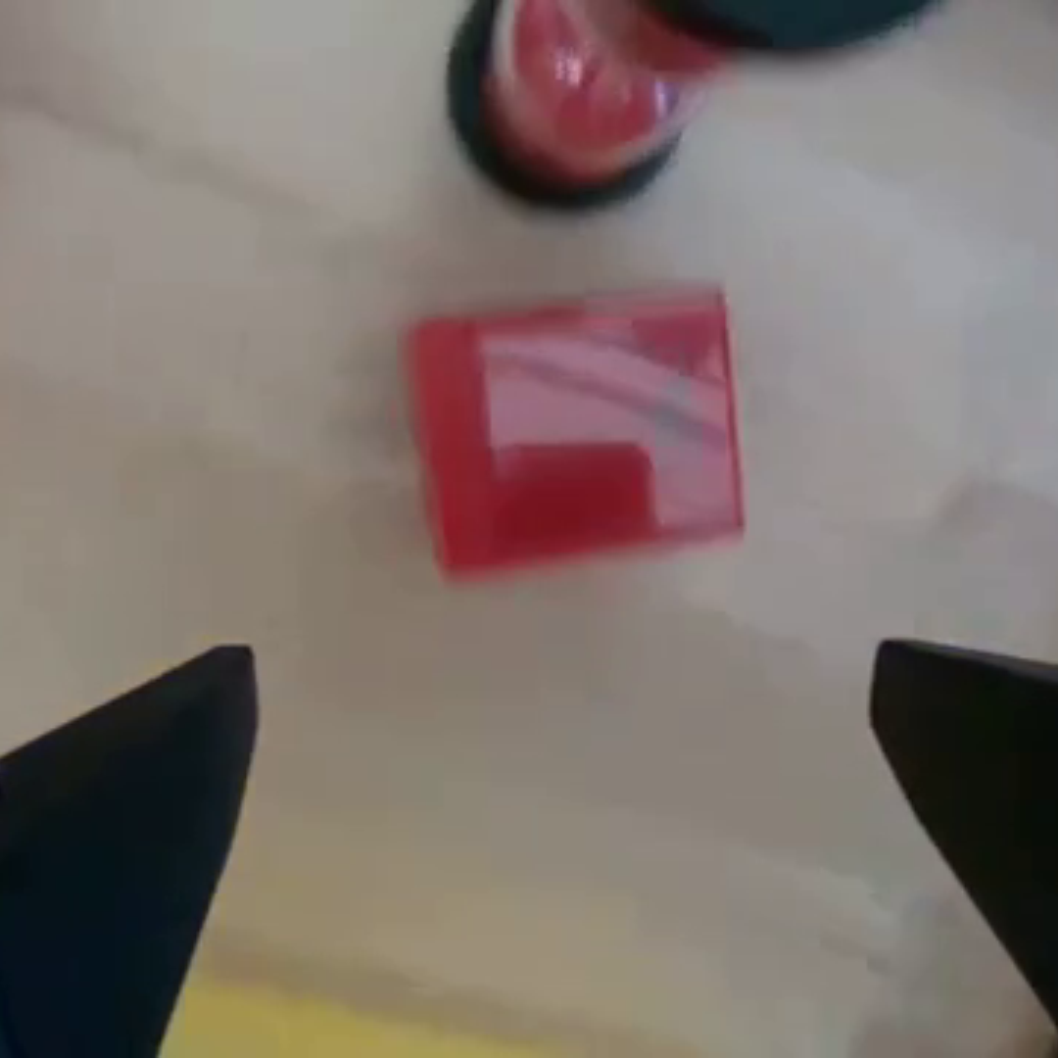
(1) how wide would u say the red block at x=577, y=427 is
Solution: about 0.056 metres
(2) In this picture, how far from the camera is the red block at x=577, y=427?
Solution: about 0.167 metres
